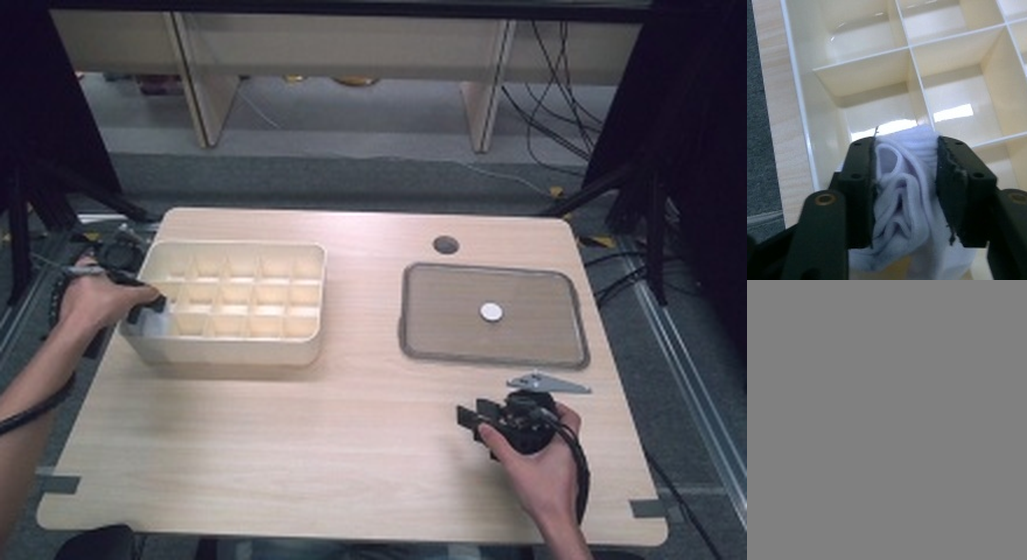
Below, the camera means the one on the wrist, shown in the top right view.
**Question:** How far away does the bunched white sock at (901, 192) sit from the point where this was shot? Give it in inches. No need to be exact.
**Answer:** 4 in.

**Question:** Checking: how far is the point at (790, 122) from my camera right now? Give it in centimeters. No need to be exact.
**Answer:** 19 cm.

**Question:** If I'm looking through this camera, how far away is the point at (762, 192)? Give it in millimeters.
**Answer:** 794 mm.

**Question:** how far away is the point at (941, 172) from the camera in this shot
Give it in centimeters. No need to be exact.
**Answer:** 9 cm.

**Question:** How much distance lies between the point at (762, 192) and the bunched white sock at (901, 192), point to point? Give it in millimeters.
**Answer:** 820 mm.

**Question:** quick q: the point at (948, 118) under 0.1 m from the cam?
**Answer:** No.

